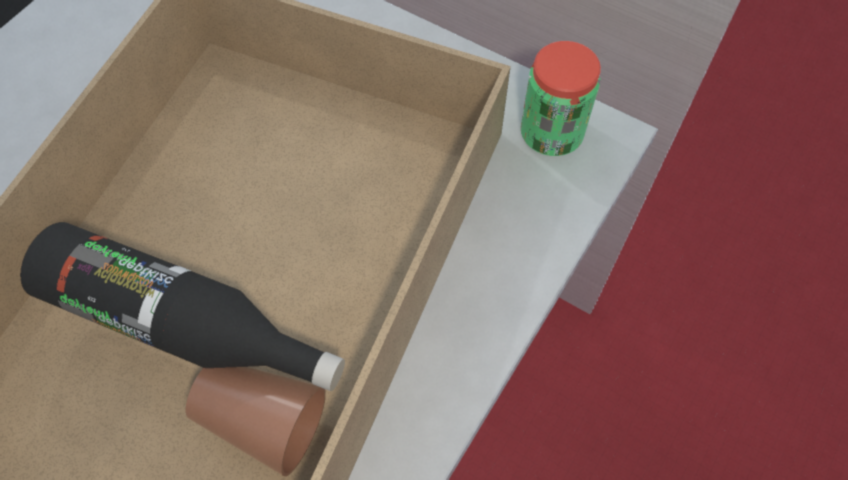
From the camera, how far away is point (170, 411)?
747mm

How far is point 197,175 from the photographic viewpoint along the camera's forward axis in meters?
0.877

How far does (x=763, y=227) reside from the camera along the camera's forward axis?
71.86 inches

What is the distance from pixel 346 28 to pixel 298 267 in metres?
0.269

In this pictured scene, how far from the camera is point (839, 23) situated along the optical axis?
2.130 m

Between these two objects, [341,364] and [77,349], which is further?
[77,349]

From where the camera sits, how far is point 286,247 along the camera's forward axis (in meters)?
0.831

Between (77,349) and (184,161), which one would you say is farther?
(184,161)

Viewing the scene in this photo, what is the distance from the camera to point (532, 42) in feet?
3.730

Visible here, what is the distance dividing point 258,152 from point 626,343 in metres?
1.079

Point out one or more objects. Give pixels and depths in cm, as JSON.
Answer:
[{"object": "cup", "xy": [258, 413], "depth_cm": 66.3}, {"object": "jar", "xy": [560, 97], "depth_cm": 79.3}]

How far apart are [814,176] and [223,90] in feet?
5.084

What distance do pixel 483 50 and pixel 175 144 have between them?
396mm

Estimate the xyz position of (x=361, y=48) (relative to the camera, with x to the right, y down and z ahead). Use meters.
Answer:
(-0.071, -0.216, 0.859)

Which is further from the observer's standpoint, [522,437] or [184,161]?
[522,437]

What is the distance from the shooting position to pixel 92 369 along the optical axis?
0.768 metres

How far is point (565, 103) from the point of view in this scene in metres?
0.798

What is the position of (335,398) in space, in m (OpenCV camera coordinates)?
(-0.087, 0.157, 0.751)
